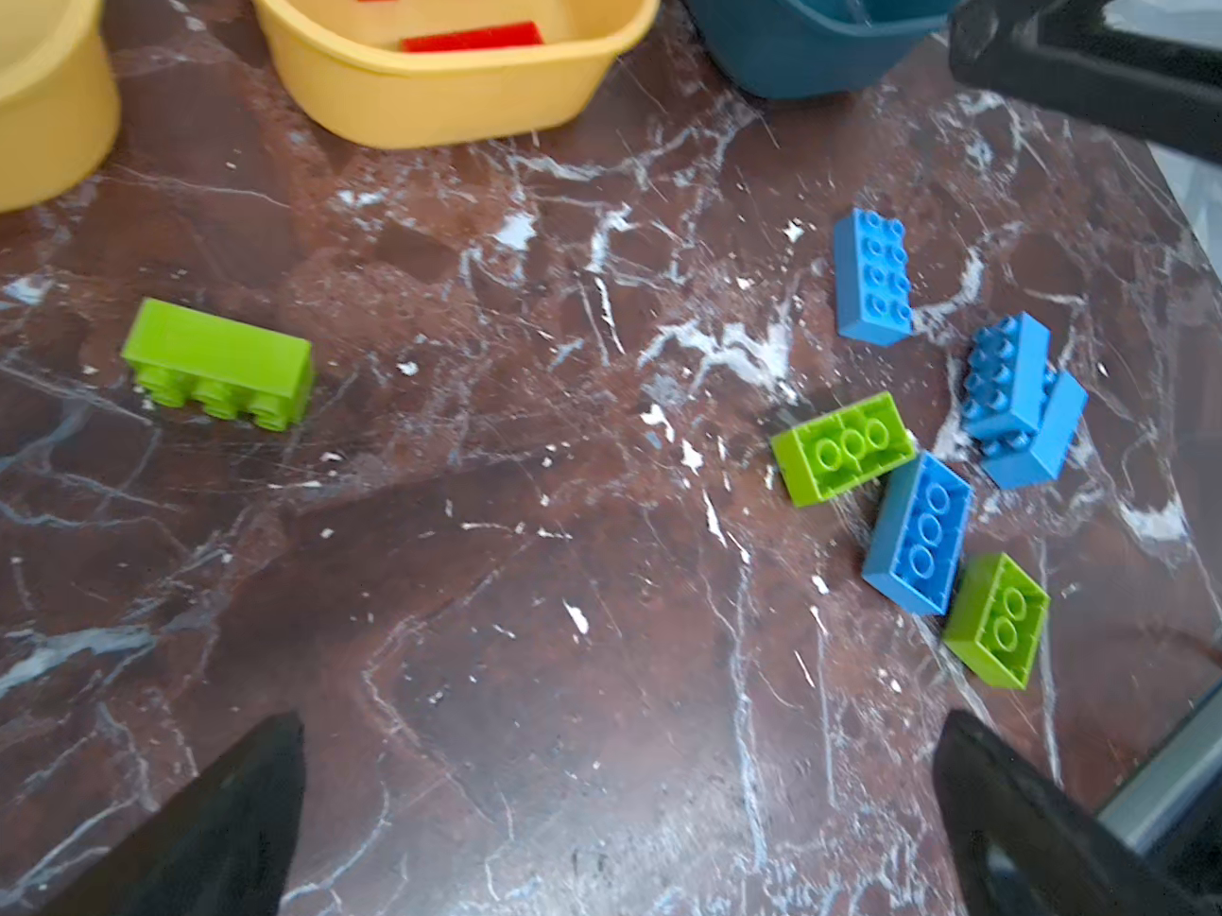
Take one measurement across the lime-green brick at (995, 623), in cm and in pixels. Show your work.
Physical span ~ 5.5 cm
Edge pixels: (979, 677), (1015, 563)
Span in pixels = sqrt((1015 - 979)**2 + (677 - 563)**2) = 120 px
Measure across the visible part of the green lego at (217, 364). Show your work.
Physical span ~ 2.8 cm
Edge pixels: (205, 410), (229, 321)
Span in pixels = sqrt((229 - 205)**2 + (410 - 321)**2) = 92 px
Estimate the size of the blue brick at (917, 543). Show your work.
Physical span ~ 7.0 cm
Edge pixels: (899, 606), (941, 462)
Span in pixels = sqrt((941 - 899)**2 + (606 - 462)**2) = 150 px
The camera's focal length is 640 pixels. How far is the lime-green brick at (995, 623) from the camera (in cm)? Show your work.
Distance from the camera = focal length * physical span / span in pixels = 640 * 5.5 / 120 = 29.3 cm
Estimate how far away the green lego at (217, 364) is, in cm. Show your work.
Distance from the camera = focal length * physical span / span in pixels = 640 * 2.8 / 92 = 19.5 cm
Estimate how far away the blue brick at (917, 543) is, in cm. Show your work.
Distance from the camera = focal length * physical span / span in pixels = 640 * 7.0 / 150 = 29.9 cm
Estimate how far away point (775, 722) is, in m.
0.27
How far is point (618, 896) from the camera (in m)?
0.23
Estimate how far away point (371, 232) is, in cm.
26.4
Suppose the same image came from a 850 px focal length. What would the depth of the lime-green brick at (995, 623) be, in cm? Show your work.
Distance from the camera = focal length * physical span / span in pixels = 850 * 5.5 / 120 = 39.0 cm
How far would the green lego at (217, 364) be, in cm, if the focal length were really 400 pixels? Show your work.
Distance from the camera = focal length * physical span / span in pixels = 400 * 2.8 / 92 = 12.2 cm
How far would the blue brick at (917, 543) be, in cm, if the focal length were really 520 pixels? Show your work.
Distance from the camera = focal length * physical span / span in pixels = 520 * 7.0 / 150 = 24.3 cm
